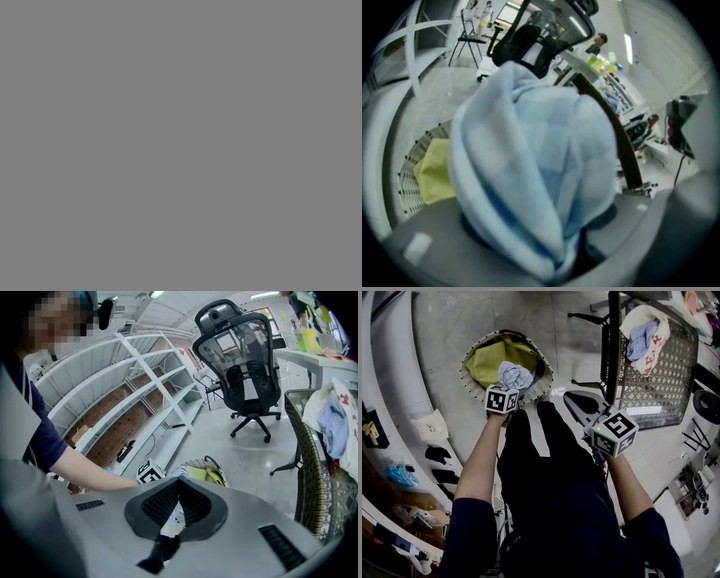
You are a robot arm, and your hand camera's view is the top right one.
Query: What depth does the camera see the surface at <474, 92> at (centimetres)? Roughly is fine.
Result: Approximately 62 centimetres.
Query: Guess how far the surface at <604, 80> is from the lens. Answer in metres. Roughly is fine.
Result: Close to 0.43 metres.
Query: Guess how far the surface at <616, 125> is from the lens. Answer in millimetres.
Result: I'd estimate 259 millimetres.
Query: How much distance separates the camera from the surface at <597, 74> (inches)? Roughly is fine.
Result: Estimated at 16 inches.
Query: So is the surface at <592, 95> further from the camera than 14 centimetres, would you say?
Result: yes
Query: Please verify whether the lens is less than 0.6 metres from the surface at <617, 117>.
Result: yes
